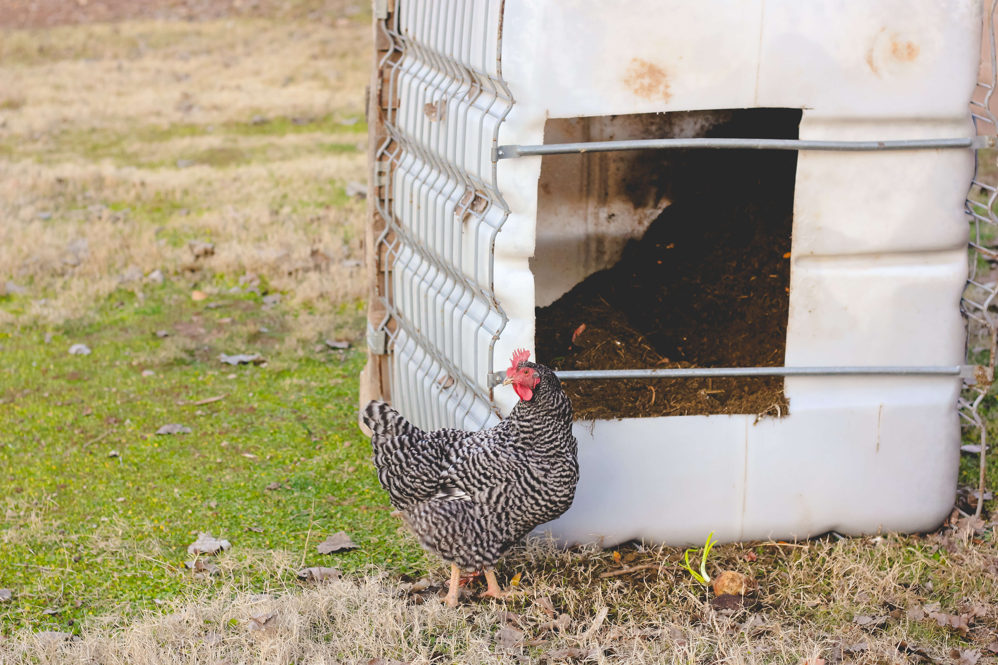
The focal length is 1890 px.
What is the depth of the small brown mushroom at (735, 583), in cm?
759.4
